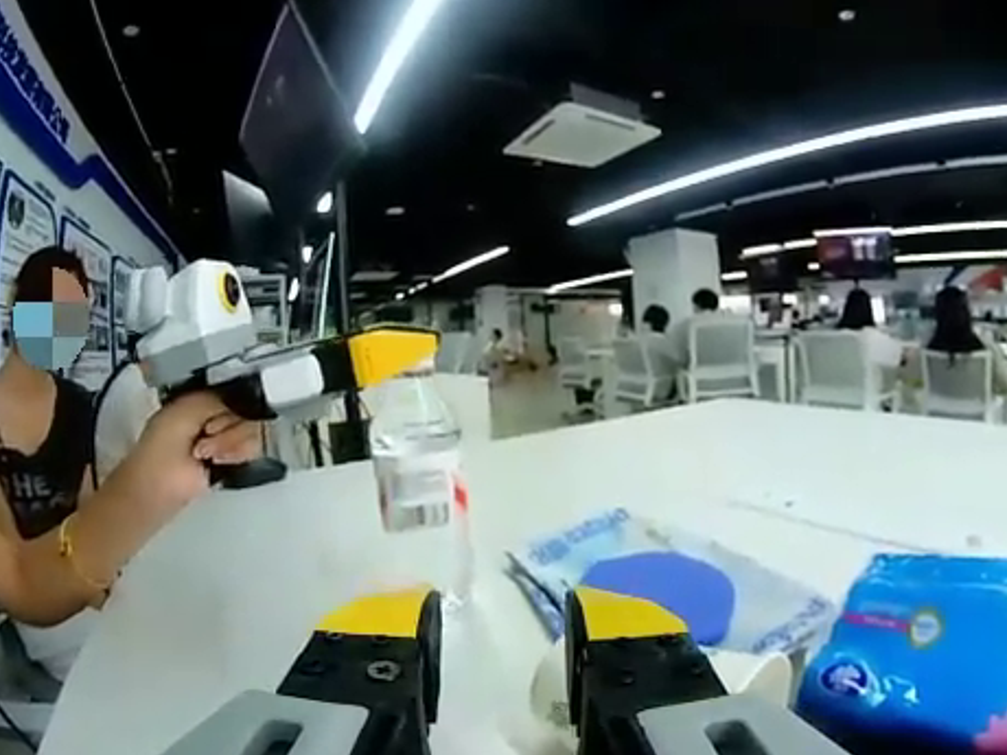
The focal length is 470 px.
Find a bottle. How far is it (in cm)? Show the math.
Location: (414, 434)
Edges: (377, 492), (462, 483)
Span in pixels = √((462 − 377)² + (492 − 483)²) = 85 px
Actual span ≈ 5.2 cm
Distance = focal length × actual span / span in pixels = 470 × 5.2 / 85 = 28.8 cm
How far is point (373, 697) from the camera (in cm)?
6.3
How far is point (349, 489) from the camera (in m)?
0.588
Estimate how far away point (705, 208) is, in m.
4.664
